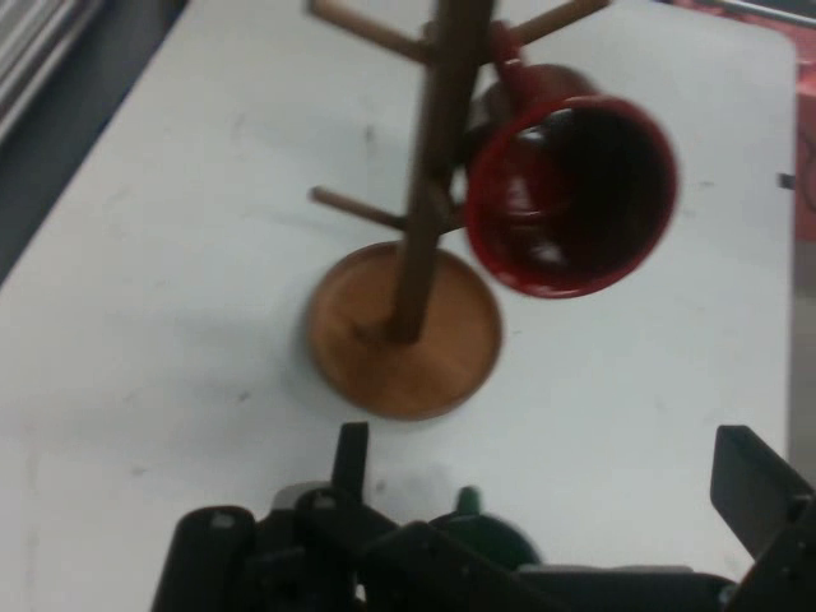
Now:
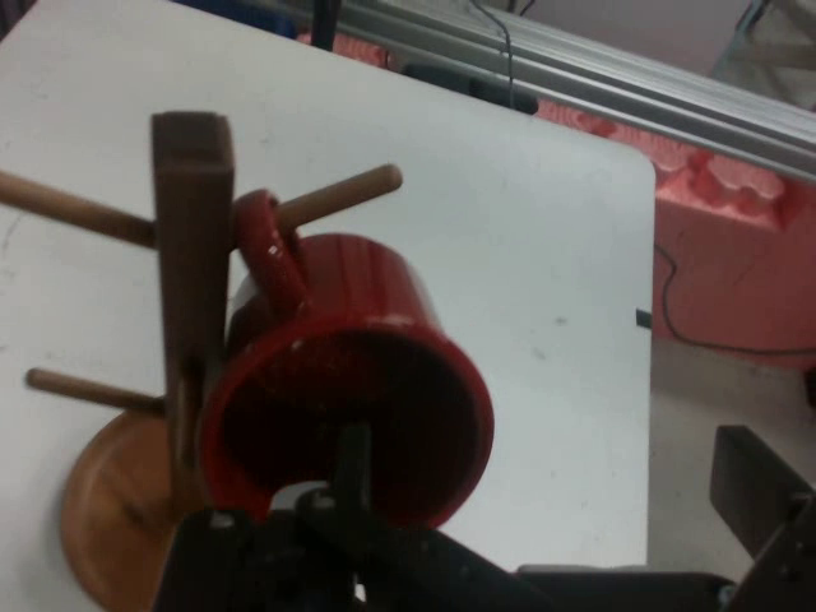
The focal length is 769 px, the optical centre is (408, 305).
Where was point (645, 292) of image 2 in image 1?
[786, 155]
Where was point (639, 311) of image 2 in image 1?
[780, 174]
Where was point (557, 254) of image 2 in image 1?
[702, 127]
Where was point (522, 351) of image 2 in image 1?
hidden
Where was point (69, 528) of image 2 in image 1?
[313, 339]
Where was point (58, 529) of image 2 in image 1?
[303, 341]
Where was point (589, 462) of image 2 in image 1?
[735, 301]
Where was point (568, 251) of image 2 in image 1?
[712, 124]
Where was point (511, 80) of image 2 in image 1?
out of view
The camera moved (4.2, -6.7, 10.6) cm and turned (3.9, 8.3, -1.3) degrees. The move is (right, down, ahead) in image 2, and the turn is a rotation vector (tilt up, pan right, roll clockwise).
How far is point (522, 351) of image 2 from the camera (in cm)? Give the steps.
Match in image 1: hidden, so can't triangulate
Depth by eye ≈ 59.9 cm
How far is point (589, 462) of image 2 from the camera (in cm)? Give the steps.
Match in image 1: (735, 301)
Lens distortion: small
Corrected for the turn = (735, 301) rotated by (-3.9, -8.3, 1.3) degrees = (610, 358)
Disparity in y = 358 − 462 = -104 px
Pixels from centre = 358 − 305 = 53 px
Depth = (focal length × move down − pixels from centre × move ahead) ÷ disparity = (769 × (-6.7) − 53 × 10.6) ÷ (-104) = (-5152.3 − 561.8) ÷ (-104) = -5714.1 ÷ (-104) = 54.9 cm
